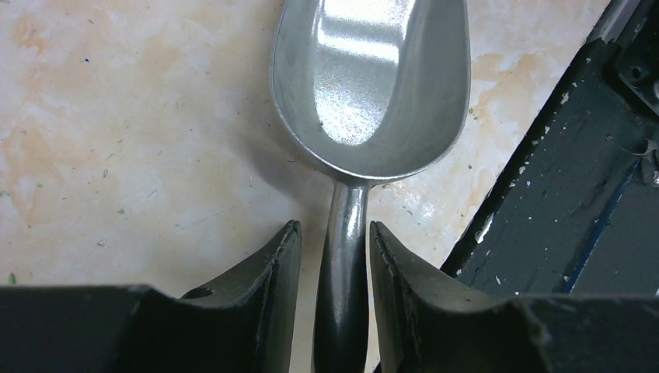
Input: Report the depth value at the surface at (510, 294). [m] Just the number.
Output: 0.179
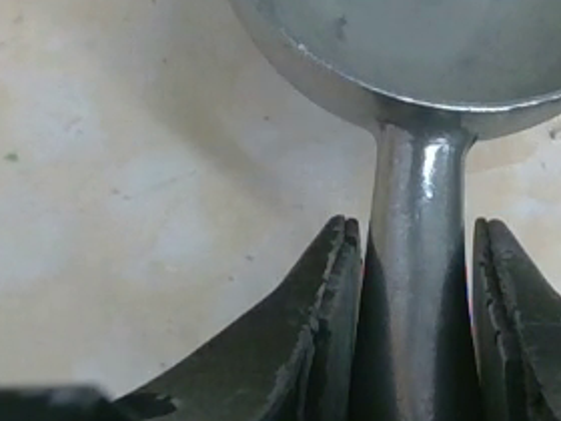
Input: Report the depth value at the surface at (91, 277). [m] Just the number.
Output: 0.194
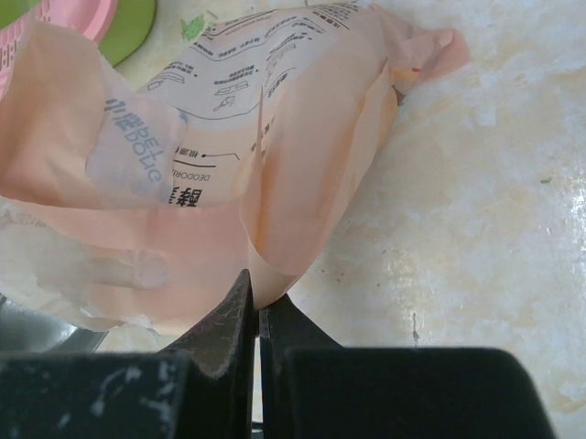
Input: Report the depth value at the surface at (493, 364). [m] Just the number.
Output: 0.034
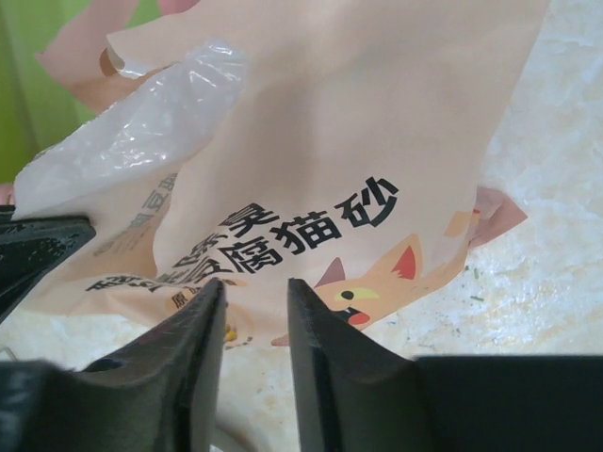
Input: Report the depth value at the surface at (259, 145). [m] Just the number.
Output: 0.142
